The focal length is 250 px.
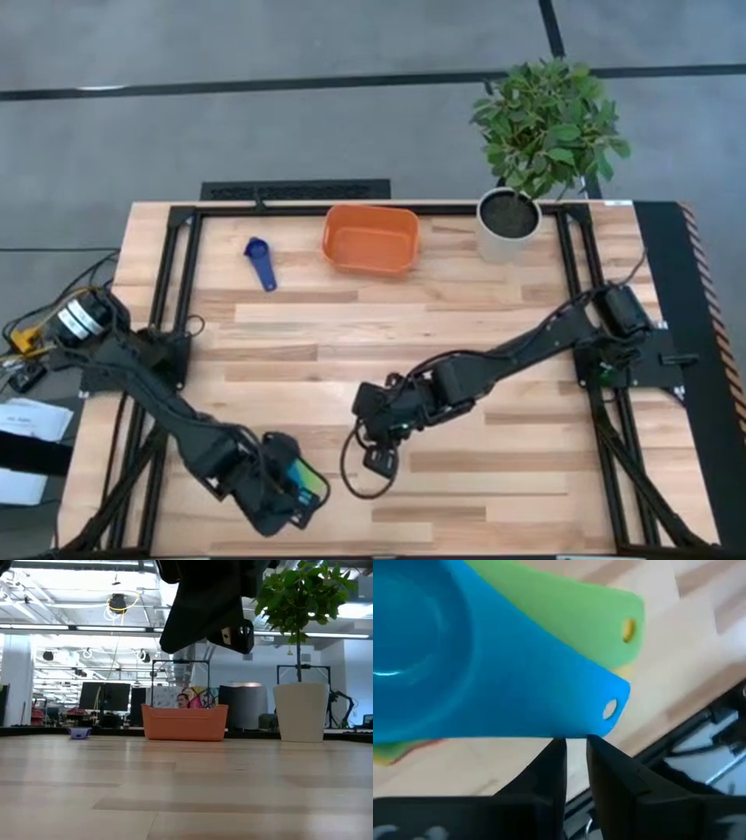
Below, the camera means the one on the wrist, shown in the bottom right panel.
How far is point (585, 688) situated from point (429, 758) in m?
0.117

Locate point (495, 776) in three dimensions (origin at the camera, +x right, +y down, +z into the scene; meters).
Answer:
(-0.049, 0.058, 0.188)

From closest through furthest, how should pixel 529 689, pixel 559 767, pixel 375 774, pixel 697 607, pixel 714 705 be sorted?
1. pixel 559 767
2. pixel 529 689
3. pixel 375 774
4. pixel 697 607
5. pixel 714 705

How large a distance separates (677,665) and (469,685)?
0.176 meters

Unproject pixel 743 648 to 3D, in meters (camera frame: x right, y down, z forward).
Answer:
(0.165, -0.046, 0.229)

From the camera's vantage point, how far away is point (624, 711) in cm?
21.0

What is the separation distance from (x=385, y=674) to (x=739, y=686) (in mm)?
273

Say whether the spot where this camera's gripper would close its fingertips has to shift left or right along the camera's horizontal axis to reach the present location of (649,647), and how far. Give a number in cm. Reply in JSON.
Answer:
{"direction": "right", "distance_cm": 6.2}

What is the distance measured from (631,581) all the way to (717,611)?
87 millimetres

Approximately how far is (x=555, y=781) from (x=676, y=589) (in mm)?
176

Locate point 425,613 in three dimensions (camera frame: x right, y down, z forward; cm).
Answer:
(-5.3, -3.4, 9.8)

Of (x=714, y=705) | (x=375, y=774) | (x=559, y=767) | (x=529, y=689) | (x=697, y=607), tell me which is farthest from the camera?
(x=714, y=705)

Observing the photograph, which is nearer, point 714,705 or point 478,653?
point 478,653

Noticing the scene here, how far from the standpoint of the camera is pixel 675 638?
19.9cm

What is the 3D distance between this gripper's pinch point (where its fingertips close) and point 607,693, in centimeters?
3.0

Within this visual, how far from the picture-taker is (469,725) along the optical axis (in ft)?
0.331

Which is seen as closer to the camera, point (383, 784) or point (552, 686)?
point (552, 686)

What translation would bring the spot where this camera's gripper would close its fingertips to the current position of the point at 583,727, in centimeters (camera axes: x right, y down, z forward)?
(0.4, -0.7, 1.1)

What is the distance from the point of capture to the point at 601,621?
4.33 inches

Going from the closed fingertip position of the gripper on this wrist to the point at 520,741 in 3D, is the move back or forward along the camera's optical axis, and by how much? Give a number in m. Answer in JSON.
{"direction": "forward", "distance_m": 0.076}

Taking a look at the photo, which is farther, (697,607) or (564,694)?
(697,607)

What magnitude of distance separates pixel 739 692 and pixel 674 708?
6.0 cm

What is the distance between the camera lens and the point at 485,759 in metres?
0.179

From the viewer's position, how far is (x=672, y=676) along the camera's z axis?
0.213m

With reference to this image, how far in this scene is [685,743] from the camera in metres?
0.239

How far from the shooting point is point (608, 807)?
3.03 inches

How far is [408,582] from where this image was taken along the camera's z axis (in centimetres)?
9.2
